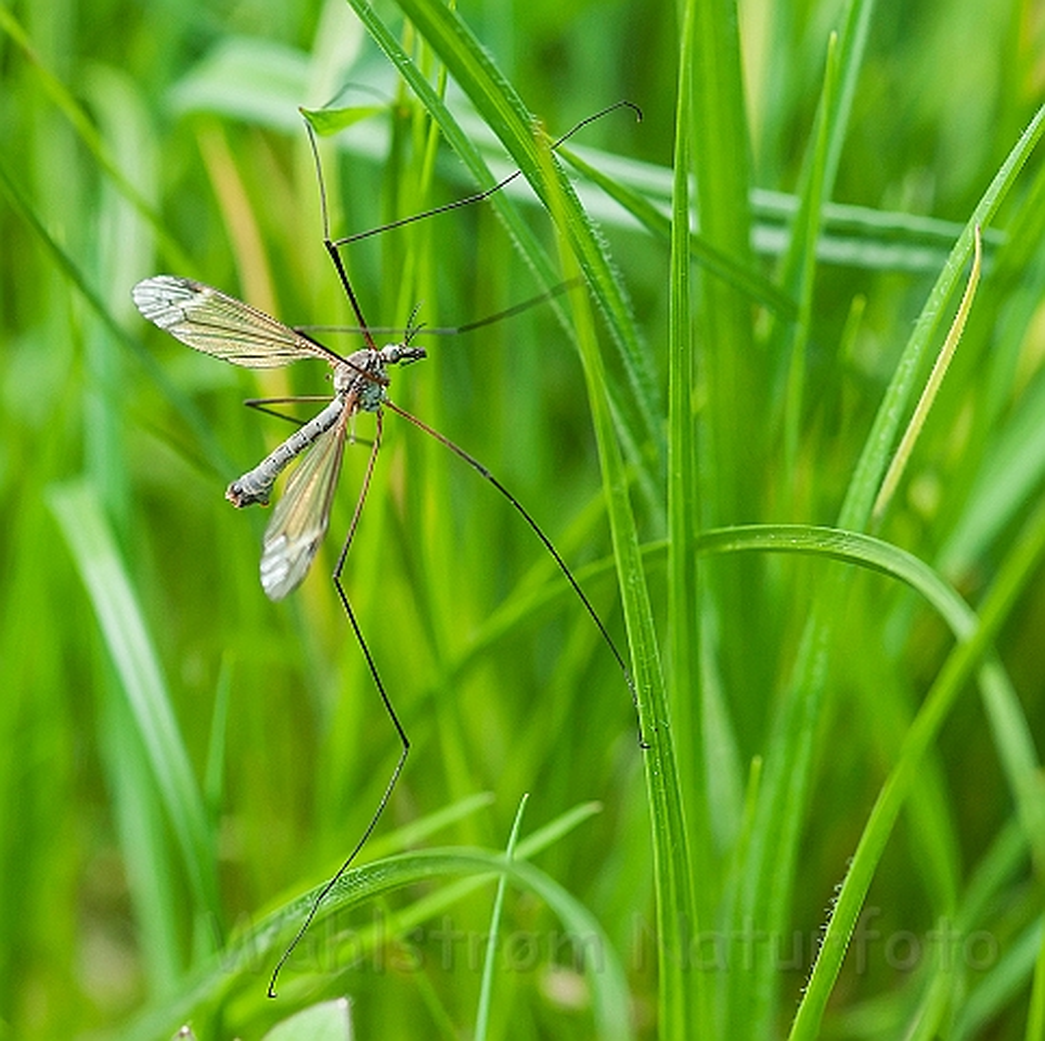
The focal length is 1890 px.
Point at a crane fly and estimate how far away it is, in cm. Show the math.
Position in the image: (328, 441)
Opposite edges: (269, 994), (308, 129)
Size in the image = √((308 − 269)² + (994 − 129)²) = 866 px
Actual size ≈ 6.6 cm
Distance = focal length × actual size / size in the image = 1890 × 6.6 / 866 = 14.4 cm
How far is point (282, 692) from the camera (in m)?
0.175
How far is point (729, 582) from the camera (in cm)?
13.9
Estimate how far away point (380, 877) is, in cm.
11.2
